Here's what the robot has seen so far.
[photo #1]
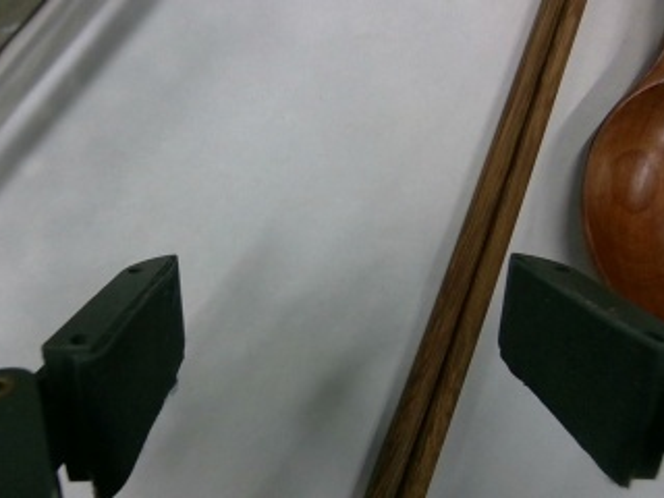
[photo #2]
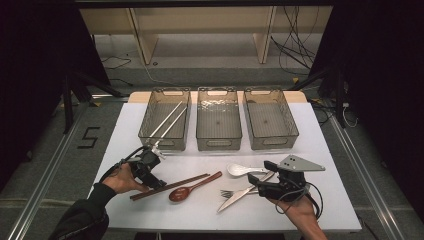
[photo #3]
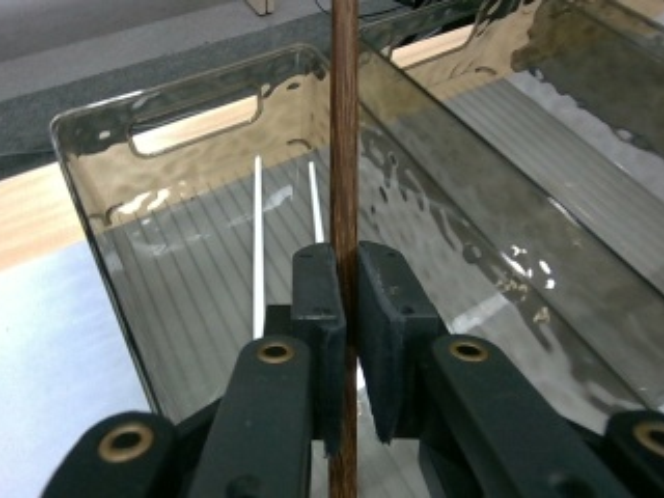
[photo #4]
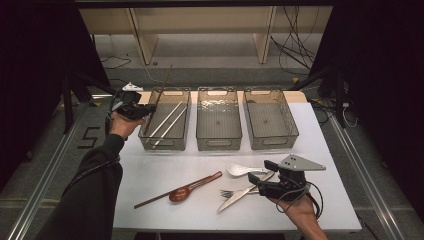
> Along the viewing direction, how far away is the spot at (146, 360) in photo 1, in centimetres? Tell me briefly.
It's 7.5cm away.
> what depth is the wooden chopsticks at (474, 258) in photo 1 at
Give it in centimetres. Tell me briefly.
12.8cm, roughly.
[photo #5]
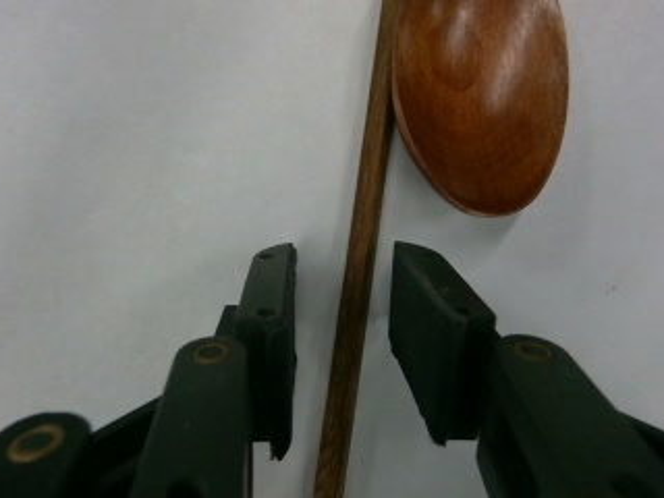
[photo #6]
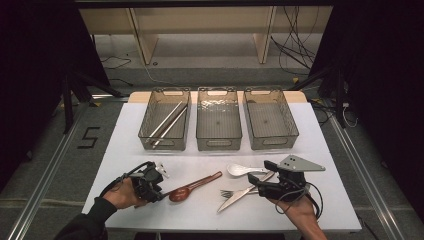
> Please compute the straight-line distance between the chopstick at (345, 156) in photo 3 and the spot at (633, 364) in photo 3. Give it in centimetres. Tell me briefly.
Roughly 20.0cm.
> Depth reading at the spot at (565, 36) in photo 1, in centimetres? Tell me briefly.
Around 12.7cm.
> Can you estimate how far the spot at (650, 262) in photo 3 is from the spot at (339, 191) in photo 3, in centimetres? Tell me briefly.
Close to 28.4cm.
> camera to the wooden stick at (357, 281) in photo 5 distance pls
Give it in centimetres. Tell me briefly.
Maybe 11.4cm.
